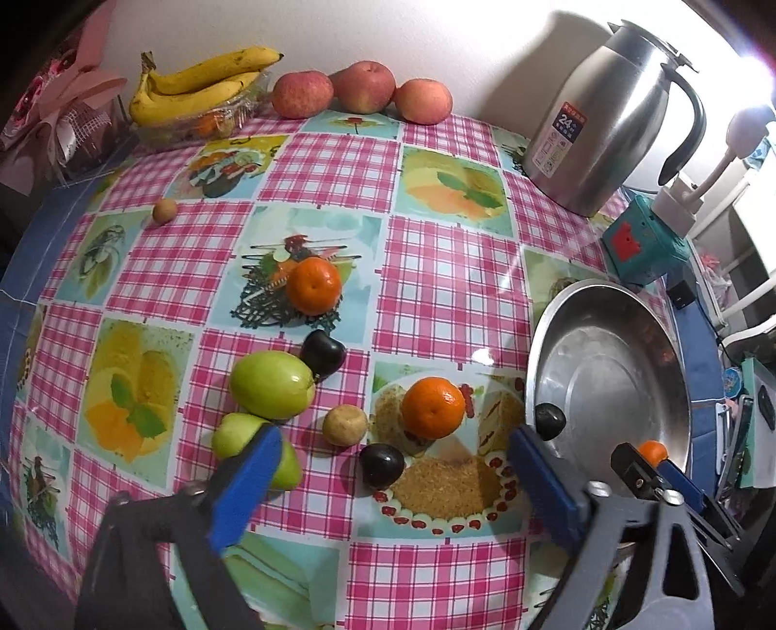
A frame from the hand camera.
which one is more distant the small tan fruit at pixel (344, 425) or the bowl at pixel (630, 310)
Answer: bowl
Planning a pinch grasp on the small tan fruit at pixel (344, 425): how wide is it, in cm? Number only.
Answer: 2.5
